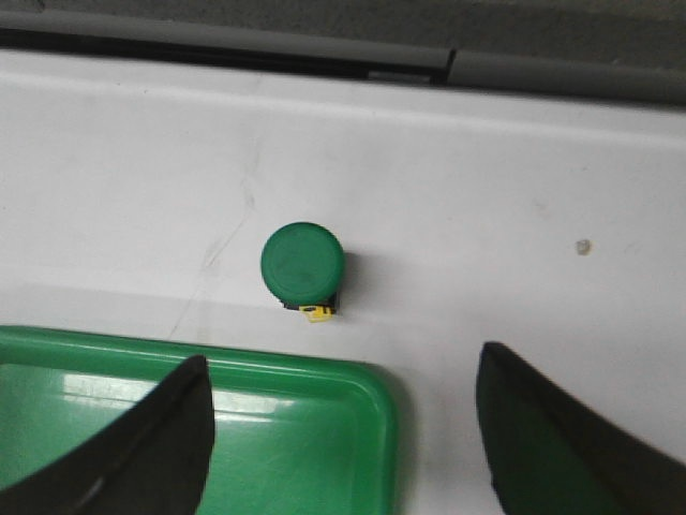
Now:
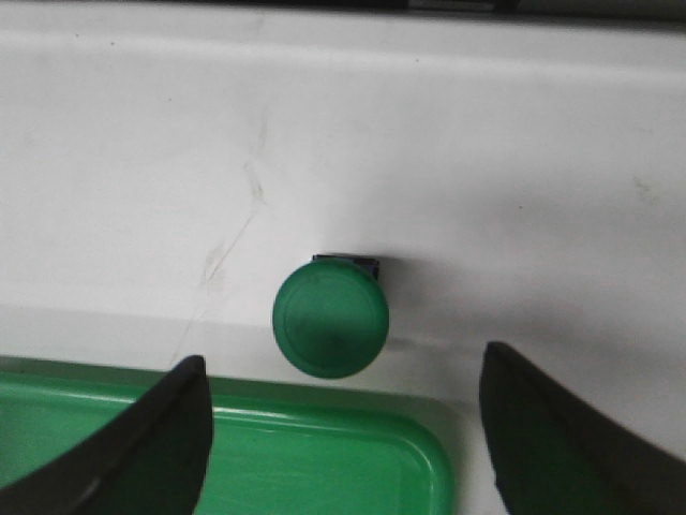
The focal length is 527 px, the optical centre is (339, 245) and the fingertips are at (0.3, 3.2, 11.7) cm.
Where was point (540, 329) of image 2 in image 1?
[467, 310]
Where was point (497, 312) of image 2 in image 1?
[434, 297]
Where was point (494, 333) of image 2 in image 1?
[432, 312]
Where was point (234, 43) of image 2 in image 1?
[238, 95]
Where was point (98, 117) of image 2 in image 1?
[128, 143]
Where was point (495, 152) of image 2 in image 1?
[432, 179]
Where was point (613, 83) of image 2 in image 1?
[515, 133]
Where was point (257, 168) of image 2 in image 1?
[251, 185]
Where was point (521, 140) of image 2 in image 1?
[450, 170]
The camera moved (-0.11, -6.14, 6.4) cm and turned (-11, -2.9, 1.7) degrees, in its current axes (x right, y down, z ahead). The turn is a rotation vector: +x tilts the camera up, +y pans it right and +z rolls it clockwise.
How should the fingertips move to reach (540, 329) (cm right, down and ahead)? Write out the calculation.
In image 1: (467, 310)
Lens distortion: small
Corrected for the turn = (467, 310) rotated by (11, 2.9, -1.7) degrees = (495, 204)
Parallax in y = 204 - 329 = -125 px
Pixels from centre = 204 - 245 = -41 px
Depth = (focal length × move down - pixels from centre × move ahead) / parallax = (527 × (-6.14) - (-41) × 6.4) / (-125) = (-3235.78 - (-262.4)) / (-125) = -2973.38 / (-125) = 23.8 cm
Right of the camera = (x - centre x) × depth / focal length = (540 - 339) × 23.8 / 527 = 9.1 cm
Down from the camera = (y - centre y) × depth / focal length = (329 - 245) × 23.8 / 527 = 3.8 cm
From the fingertips = (right, down, depth) - fingertips = (9.1, 3.8, 23.8) - (0.3, 3.2, 11.7) = (8.8, 0.6, 12.1) cm
Between the fingers? no
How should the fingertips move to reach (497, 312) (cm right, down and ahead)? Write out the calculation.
In image 1: (434, 297)
Lens distortion: small
Corrected for the turn = (434, 297) rotated by (11, 2.9, -1.7) degrees = (462, 192)
Parallax in y = 192 - 312 = -120 px
Pixels from centre = 192 - 245 = -53 px
Depth = (focal length × move down - pixels from centre × move ahead) / parallax = (527 × (-6.14) - (-53) × 6.4) / (-120) = (-3235.78 - (-339.2)) / (-120) = -2896.58 / (-120) = 24.1 cm
Right of the camera = (x - centre x) × depth / focal length = (497 - 339) × 24.1 / 527 = 7.2 cm
Down from the camera = (y - centre y) × depth / focal length = (312 - 245) × 24.1 / 527 = 3.1 cm
From the fingertips = (right, down, depth) - fingertips = (7.2, 3.1, 24.1) - (0.3, 3.2, 11.7) = (6.9, -0.1, 12.4) cm
Between the fingers? no
